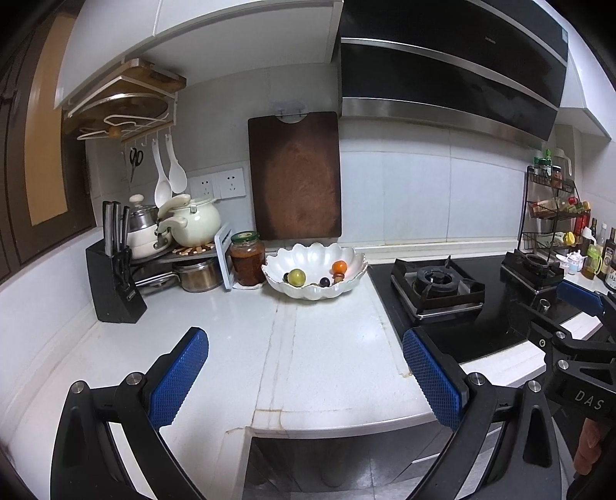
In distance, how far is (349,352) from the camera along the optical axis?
1.353 ft

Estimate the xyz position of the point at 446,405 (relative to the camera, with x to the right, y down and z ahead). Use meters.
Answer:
(0.051, 0.053, 0.063)

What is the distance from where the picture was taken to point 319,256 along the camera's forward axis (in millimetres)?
754

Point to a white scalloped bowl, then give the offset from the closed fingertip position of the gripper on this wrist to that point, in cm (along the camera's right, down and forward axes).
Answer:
[314,292], offset (2.1, 3.7, 39.8)

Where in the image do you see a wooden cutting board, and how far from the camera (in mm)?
[295,177], 668 mm

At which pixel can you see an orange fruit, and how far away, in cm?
(339,266), 66.7 cm

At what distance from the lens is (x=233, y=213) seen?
2.439ft

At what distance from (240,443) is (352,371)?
21.8cm

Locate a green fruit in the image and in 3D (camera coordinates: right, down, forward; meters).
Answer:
[297, 276], at (-0.022, 0.040, 0.618)

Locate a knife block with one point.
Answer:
(116, 285)

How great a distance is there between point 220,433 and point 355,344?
293 millimetres

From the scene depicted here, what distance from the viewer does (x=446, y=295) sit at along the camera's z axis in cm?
49.4

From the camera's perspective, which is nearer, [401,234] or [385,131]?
[385,131]

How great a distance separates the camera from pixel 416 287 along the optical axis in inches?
22.08

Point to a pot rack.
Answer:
[222,257]

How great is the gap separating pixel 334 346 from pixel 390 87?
634 mm

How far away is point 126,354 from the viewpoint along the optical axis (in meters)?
0.399

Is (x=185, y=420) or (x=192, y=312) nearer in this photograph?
(x=185, y=420)

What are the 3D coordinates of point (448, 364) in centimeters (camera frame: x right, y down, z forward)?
(5.6, 4.1, 7.4)

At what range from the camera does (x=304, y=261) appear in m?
0.746

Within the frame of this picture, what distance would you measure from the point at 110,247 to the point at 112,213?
0.085 metres

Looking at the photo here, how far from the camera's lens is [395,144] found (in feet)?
2.101
